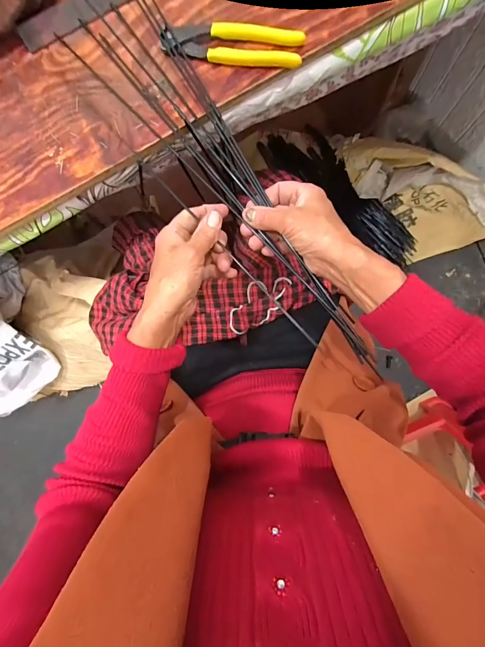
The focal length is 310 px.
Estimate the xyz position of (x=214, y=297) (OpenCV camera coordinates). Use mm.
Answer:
(-43, -40, 471)

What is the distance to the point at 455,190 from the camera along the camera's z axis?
36.08 inches

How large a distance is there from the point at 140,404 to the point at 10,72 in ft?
1.521

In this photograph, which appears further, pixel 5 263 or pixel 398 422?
pixel 5 263

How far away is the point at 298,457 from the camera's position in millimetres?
270

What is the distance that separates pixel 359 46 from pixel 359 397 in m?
0.419

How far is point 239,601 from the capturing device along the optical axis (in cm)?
15.9

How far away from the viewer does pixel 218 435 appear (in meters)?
0.346

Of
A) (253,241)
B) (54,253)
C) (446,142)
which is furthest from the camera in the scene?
(446,142)

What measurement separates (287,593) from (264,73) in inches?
18.58

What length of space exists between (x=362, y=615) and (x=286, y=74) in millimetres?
481

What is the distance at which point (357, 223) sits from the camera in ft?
3.534

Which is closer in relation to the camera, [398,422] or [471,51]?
[398,422]

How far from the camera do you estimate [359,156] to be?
3.031ft

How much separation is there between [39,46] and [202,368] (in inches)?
18.52

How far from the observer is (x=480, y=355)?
0.265 metres

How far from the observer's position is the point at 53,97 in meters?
0.388

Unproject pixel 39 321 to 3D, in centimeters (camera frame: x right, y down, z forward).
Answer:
(-54.0, -0.6, 81.3)

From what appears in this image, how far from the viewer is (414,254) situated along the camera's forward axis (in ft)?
3.364

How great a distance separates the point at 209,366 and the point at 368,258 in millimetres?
289

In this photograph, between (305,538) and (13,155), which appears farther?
(13,155)

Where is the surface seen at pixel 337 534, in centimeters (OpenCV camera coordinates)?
(5.9, 13.0, 18.9)

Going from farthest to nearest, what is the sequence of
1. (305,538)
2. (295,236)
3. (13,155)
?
(13,155), (295,236), (305,538)
